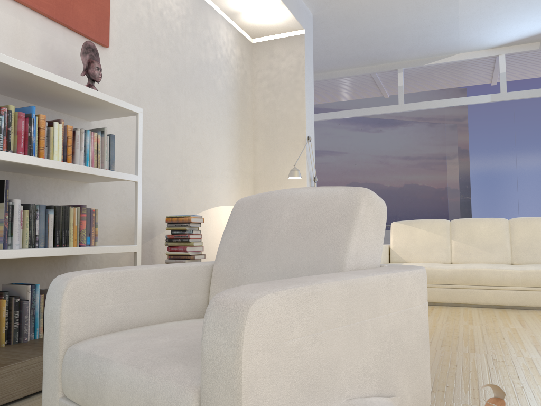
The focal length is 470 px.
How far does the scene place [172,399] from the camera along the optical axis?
102 centimetres

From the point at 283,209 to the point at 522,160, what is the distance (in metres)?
6.65

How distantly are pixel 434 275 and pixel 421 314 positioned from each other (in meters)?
3.27

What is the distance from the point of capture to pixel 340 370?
1106 millimetres

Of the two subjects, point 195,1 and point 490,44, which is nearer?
point 195,1

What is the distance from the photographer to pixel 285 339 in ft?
3.18

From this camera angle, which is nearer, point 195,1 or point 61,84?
point 61,84

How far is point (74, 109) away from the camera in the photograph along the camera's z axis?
3.05 metres

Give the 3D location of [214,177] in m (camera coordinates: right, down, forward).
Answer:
(-0.60, -0.27, 5.02)

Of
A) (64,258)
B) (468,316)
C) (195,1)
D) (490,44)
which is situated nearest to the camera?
(64,258)

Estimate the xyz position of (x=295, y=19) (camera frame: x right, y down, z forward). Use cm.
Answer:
(29, -217, 554)

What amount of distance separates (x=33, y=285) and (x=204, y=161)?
2626 millimetres

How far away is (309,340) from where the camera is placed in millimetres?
1026

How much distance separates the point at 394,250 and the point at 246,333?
4.56 meters

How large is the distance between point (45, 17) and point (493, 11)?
5.51 metres

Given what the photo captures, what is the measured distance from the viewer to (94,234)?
2.84m

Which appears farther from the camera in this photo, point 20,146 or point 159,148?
point 159,148

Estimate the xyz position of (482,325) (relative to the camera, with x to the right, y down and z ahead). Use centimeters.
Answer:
(159, 92, 352)

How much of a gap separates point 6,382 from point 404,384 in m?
1.58

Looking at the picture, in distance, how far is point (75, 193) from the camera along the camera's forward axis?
3.21 metres

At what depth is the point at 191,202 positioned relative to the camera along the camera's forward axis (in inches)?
180

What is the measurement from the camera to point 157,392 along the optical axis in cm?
105

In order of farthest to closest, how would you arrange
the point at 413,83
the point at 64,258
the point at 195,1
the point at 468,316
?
the point at 413,83 → the point at 195,1 → the point at 468,316 → the point at 64,258
